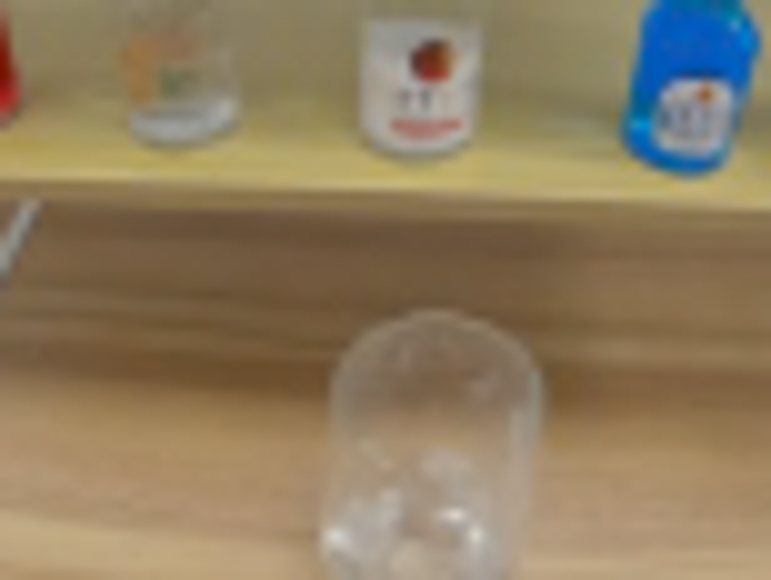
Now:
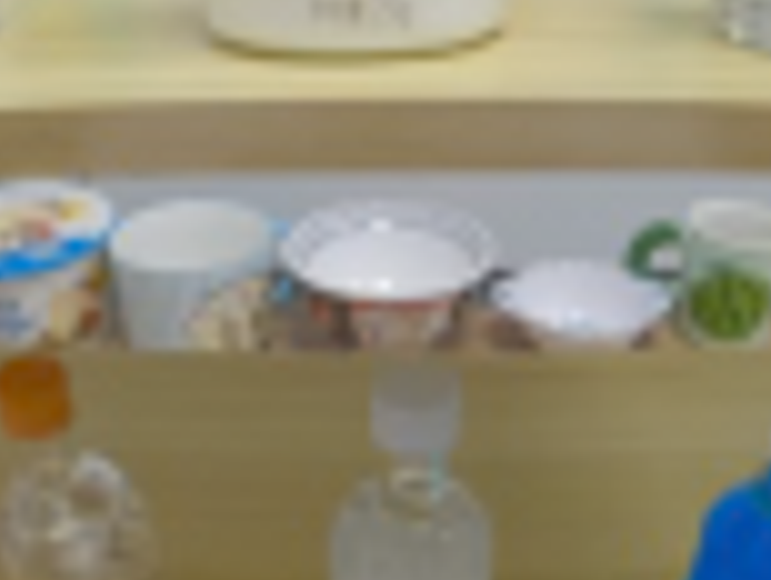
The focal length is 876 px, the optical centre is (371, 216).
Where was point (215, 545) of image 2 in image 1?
[268, 61]
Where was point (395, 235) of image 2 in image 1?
out of view
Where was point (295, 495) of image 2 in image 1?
[332, 34]
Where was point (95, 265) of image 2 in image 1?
out of view
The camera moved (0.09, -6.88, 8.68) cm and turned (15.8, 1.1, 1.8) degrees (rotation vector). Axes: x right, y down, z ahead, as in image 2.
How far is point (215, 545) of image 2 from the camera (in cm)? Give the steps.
Match in image 1: (268, 61)
Lens distortion: too large to triangulate
Depth: about 26.2 cm
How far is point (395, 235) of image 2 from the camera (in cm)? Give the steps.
Match in image 1: out of view, so can't triangulate
Depth: about 65.7 cm
